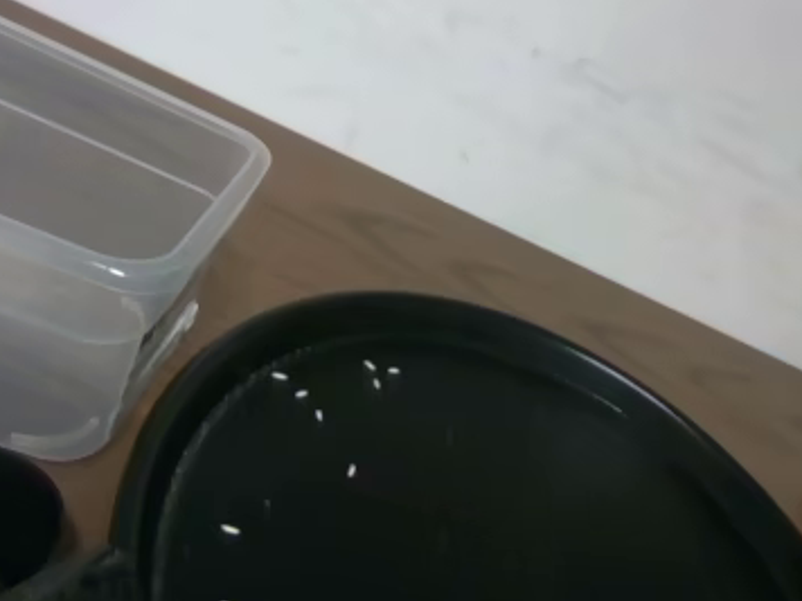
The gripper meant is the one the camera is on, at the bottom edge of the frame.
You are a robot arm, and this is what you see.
In the photo, the textured round black tray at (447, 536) is found to the left of the gripper.
To be level with the textured round black tray, the gripper must still advance 7 inches.
